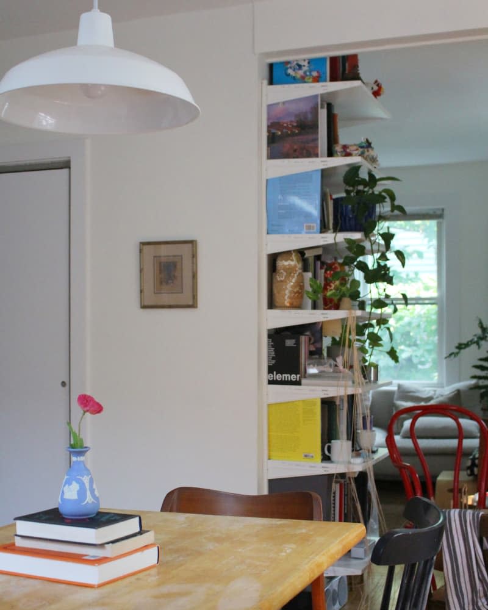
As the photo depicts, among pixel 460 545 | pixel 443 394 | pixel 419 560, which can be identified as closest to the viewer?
pixel 419 560

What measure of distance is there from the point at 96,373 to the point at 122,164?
1071 mm

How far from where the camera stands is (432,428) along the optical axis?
6719 mm

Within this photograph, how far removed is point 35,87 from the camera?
1870 millimetres

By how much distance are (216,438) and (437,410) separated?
1.05 meters

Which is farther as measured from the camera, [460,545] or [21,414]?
[21,414]

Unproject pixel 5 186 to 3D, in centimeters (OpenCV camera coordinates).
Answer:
(-131, -65, 442)

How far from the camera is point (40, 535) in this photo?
164cm

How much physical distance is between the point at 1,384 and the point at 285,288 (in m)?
1.68

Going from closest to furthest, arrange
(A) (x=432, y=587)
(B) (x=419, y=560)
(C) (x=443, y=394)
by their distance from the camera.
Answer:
1. (B) (x=419, y=560)
2. (A) (x=432, y=587)
3. (C) (x=443, y=394)

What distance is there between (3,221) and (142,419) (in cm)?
136

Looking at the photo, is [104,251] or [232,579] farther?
[104,251]

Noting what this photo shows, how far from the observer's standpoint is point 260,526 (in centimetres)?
203

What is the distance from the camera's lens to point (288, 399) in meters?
3.79

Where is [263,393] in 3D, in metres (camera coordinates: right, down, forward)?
(0.09, 0.42, 3.83)

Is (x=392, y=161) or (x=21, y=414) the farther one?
(x=392, y=161)

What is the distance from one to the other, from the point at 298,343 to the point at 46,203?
1585 mm

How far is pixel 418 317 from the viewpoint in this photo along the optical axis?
26.0 feet

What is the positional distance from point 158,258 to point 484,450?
1787 millimetres

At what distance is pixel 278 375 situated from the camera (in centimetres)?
383

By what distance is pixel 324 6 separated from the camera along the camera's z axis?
3717 mm

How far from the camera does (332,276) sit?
3891mm

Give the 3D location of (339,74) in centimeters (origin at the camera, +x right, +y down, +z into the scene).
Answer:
(47, -113, 393)
